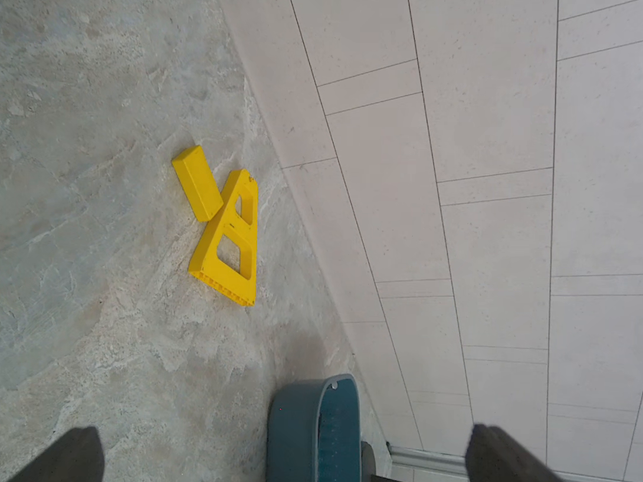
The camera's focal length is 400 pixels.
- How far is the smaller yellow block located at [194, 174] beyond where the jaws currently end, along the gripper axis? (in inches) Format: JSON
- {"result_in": 10.4}
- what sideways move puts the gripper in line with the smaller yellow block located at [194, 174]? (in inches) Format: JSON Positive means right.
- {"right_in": -3.2}
